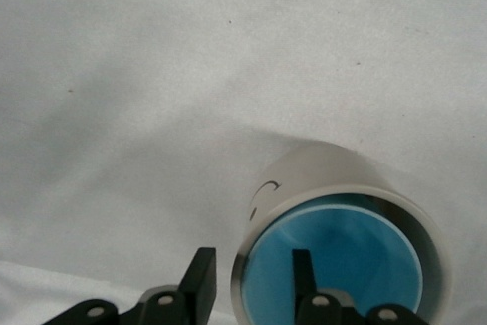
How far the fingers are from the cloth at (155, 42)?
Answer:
14.1cm
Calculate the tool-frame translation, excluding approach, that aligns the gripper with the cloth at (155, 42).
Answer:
5.9cm left and 11.0cm up
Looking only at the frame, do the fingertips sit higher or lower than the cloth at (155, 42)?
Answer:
lower
